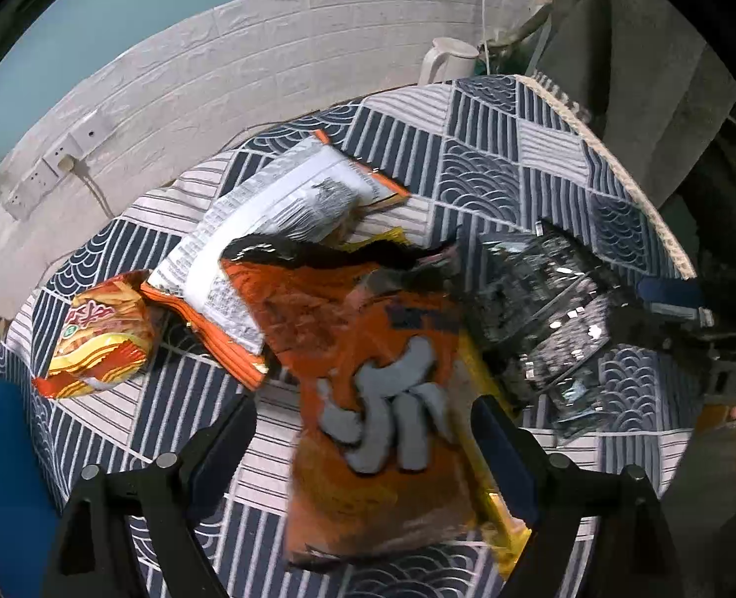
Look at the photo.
How far does the camera sit from the spot at (429, 337)? Answer in a sentence. Seen from the camera, the spot at (429, 337) lies at a depth of 89mm.
How much is the distance from the spot at (441, 94) to the spot at (523, 207)? Answer in a sentence. Between the spot at (441, 94) and the spot at (523, 207), the distance is 134mm.
From the camera's viewpoint, is the spot at (560, 362) closer in than the spot at (441, 94)? Yep
What depth would a depth sensor at the camera report for the spot at (523, 207)? Answer in a sentence. The image puts the spot at (523, 207) at a depth of 214mm.
State how much farther from the camera the spot at (475, 287) is than the spot at (279, 528). Answer in a sentence. Relative to the spot at (279, 528), the spot at (475, 287) is further back by 63mm.
how far away is the spot at (542, 298) from the camera in this shot
Tell me briefly. The depth of the spot at (542, 298) is 137mm.
Please give distance of the spot at (542, 298) from the spot at (560, 362). Answer in a sentence. The distance of the spot at (542, 298) from the spot at (560, 362) is about 34mm.
